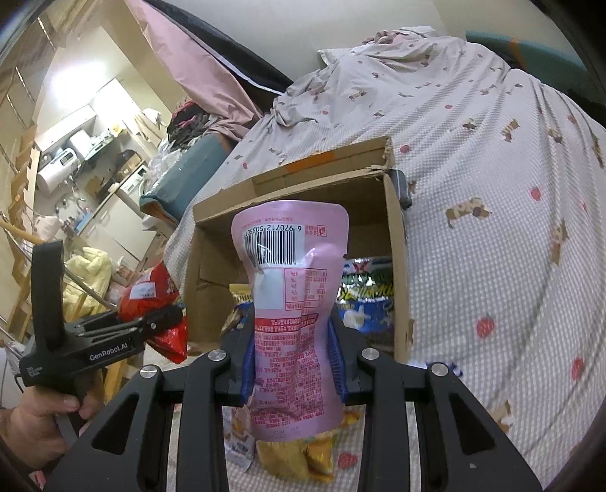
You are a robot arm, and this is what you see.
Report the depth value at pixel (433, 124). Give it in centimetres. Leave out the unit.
40.0

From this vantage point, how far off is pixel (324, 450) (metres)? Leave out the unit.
0.159

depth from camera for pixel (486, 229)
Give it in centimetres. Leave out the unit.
22.9

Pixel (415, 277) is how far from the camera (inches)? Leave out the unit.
10.4

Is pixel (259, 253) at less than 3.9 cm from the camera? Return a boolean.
False

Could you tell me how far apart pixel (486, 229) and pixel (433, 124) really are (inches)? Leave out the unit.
12.4

